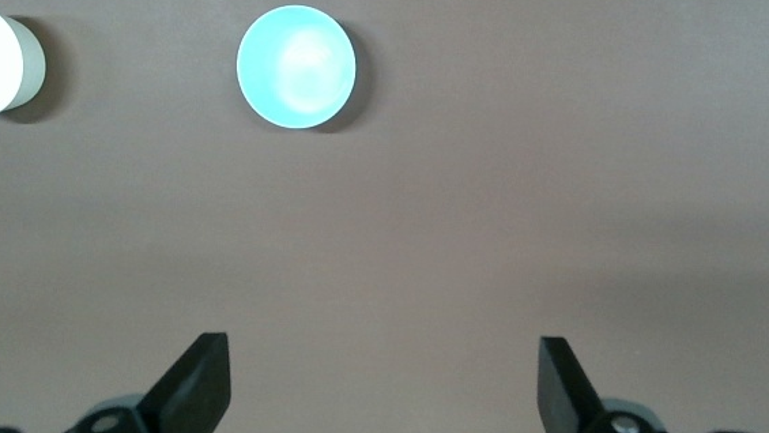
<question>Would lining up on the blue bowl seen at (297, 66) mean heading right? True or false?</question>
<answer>False.</answer>
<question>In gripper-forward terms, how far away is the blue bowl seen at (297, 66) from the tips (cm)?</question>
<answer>Approx. 41 cm.</answer>
